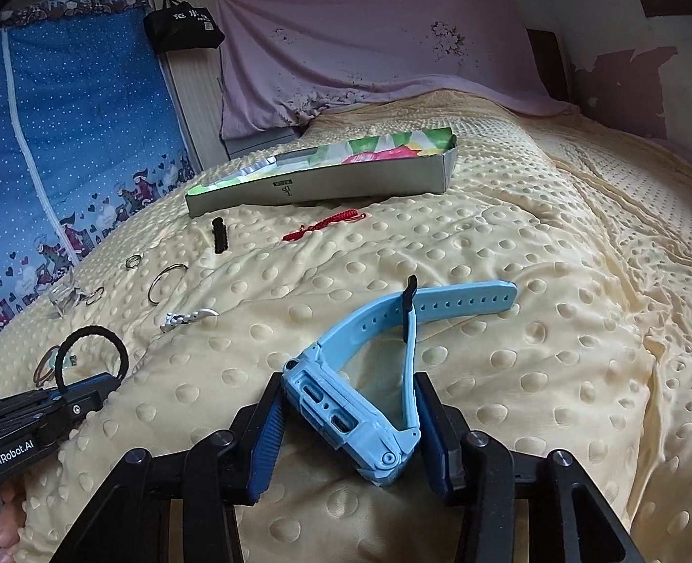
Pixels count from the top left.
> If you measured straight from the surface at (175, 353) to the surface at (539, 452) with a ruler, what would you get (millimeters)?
159 millimeters
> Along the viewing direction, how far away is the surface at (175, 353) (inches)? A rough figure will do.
5 inches
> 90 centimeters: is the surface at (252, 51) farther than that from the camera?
yep
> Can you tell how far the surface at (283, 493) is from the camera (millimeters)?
87 millimeters
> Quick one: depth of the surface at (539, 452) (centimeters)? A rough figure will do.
8 centimeters
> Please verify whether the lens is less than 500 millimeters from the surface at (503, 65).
nope
